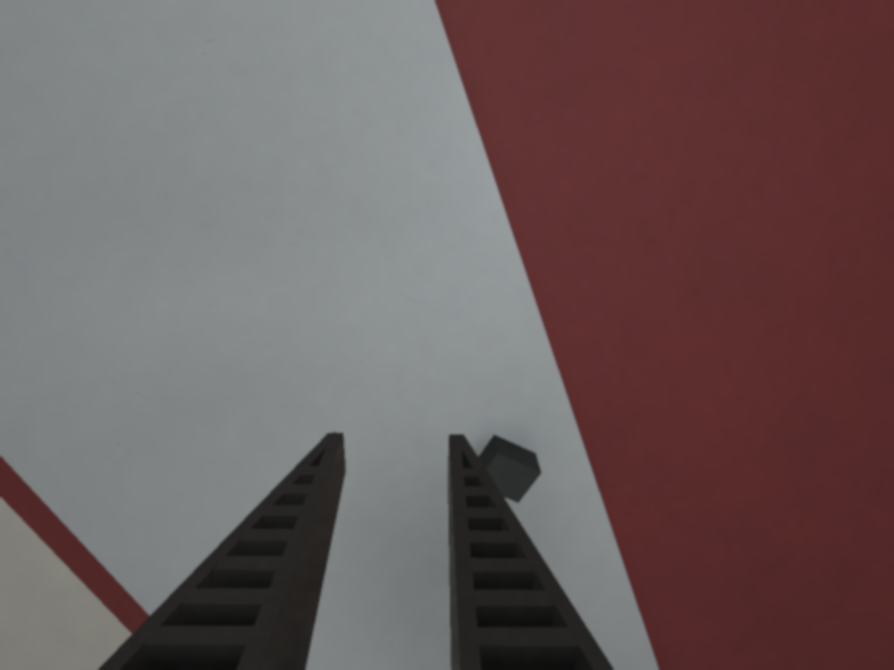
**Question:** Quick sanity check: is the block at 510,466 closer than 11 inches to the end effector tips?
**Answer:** Yes

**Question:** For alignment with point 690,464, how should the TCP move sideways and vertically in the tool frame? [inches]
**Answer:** 6.6 inches right and 4.5 inches down

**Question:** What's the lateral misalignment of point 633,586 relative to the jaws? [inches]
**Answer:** 5.8 inches right

